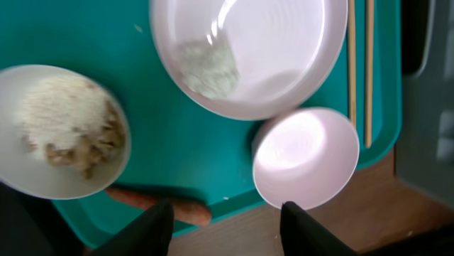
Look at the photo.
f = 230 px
Question: How far left or right should I steer the arm to line up with the bowl at pixel (306, 142)?
A) left 0.098 metres
B) right 0.098 metres
Answer: B)

Question: Along the approach vector, what's the offset from the TCP to the bowl at pixel (306, 142)?
A) 0.333 metres
B) 0.180 metres
Answer: B)

Question: wrist cam: the teal serving tray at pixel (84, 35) above or below the jaws' center line, how far
A) up 0.056 metres
B) down 0.056 metres
Answer: A)

Question: how far in front of the tool tip is the teal serving tray, along the approach
A) 0.092 metres
B) 0.055 metres
C) 0.155 metres
Answer: C)

Question: How far does the teal serving tray sit to either side of the jaws?
A) right 0.133 metres
B) left 0.133 metres
Answer: B)

